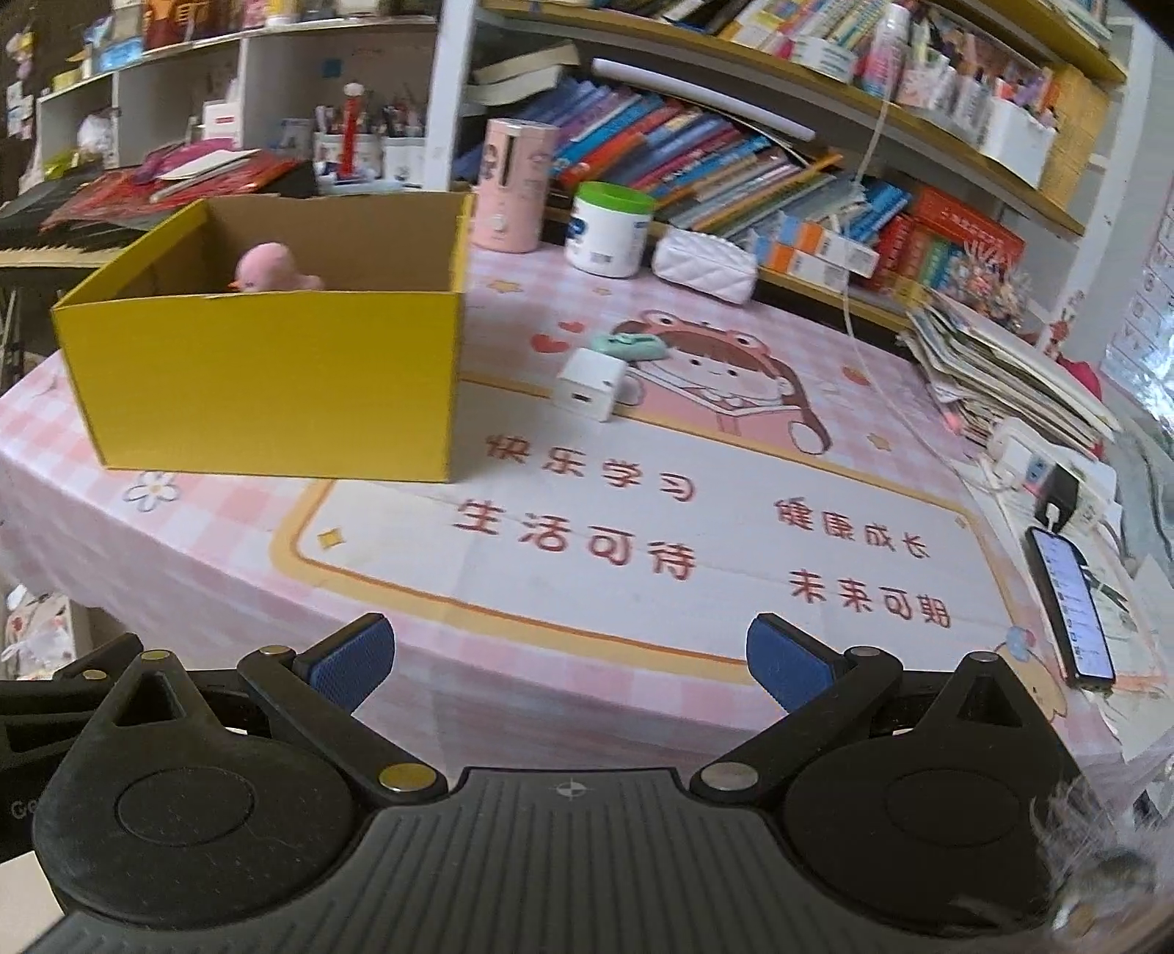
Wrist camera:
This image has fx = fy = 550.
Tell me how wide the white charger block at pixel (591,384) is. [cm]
Around 4.5 cm, I'd say.
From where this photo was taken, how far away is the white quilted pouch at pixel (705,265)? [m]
Looks like 0.593 m.
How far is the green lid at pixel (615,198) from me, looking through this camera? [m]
0.542 m.
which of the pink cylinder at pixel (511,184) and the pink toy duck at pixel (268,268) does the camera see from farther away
the pink cylinder
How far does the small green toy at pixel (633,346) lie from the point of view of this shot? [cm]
Depth: 45.5 cm.
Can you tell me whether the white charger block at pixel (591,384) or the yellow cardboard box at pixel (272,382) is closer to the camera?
The nearer one is the yellow cardboard box.
